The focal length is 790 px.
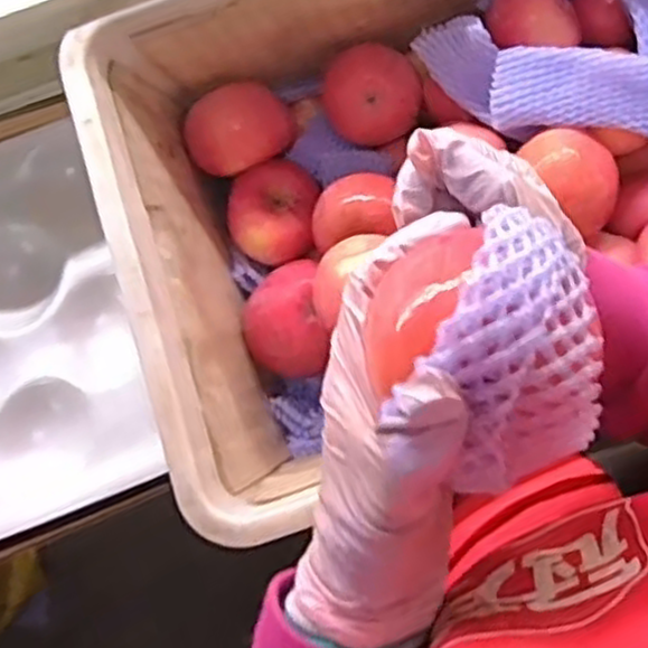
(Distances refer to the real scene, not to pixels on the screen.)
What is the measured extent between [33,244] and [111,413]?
0.152 m

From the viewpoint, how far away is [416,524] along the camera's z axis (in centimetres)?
28.7

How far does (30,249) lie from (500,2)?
415mm

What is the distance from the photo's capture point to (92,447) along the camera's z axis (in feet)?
2.077

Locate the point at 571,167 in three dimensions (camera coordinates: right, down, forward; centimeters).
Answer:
(18.3, -11.5, 55.9)

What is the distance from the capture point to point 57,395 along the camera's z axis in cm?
64.4

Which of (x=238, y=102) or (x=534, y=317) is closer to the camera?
(x=534, y=317)

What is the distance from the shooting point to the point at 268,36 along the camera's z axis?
0.599m

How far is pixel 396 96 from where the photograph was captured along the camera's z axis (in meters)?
0.627

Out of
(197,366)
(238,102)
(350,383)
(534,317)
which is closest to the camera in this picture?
(534,317)

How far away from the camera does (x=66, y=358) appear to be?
25.37 inches

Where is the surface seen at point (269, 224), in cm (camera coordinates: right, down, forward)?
(-4.2, -8.3, 65.2)

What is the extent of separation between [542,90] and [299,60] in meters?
0.212

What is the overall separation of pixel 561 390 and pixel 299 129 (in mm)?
461

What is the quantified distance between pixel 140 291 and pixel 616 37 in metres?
0.415

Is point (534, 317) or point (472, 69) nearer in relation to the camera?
point (534, 317)

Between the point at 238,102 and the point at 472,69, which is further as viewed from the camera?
the point at 238,102

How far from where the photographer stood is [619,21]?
593mm

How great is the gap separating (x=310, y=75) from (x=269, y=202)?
0.399ft

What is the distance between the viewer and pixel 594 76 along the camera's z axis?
544mm

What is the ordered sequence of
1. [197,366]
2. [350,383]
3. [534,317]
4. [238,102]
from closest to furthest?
1. [534,317]
2. [350,383]
3. [197,366]
4. [238,102]

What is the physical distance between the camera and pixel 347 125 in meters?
0.655

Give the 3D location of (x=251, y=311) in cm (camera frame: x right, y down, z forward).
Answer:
(-5.2, -1.3, 63.6)
